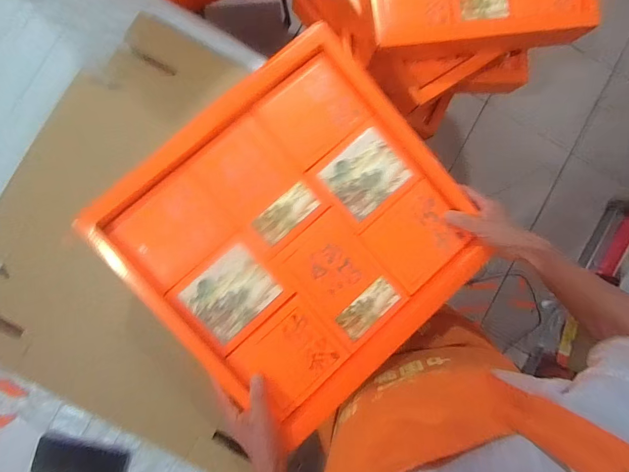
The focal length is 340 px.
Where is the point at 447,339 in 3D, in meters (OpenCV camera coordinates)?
(0.225, 0.174, 0.595)

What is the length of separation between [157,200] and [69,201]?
0.384 m

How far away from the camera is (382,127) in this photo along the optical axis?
473mm

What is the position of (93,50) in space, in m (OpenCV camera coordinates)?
(-0.449, -0.376, 0.669)

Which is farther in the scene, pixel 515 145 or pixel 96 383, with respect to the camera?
pixel 515 145

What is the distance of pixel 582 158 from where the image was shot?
4.758 ft

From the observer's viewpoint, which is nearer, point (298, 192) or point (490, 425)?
point (490, 425)

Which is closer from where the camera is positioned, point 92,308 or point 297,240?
point 297,240

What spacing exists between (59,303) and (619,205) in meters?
1.895

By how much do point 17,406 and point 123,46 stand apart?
70.5cm

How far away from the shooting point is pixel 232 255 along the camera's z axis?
45.0 centimetres

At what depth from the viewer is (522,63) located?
2.496 ft

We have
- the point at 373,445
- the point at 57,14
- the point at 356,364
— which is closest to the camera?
the point at 373,445

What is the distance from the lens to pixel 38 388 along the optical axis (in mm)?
640

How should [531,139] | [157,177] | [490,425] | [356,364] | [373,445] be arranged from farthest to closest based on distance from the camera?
[531,139], [356,364], [157,177], [373,445], [490,425]

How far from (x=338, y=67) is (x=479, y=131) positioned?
120.8 centimetres

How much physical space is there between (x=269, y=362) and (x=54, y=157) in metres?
0.581

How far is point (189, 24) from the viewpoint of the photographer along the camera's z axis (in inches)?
25.55

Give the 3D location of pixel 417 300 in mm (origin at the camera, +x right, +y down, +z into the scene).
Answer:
(143, 90, 486)

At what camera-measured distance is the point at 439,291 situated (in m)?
0.488

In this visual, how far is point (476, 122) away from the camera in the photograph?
1.433 metres

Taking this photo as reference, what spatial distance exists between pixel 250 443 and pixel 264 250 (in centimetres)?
23.3

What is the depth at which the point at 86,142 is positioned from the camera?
667 millimetres
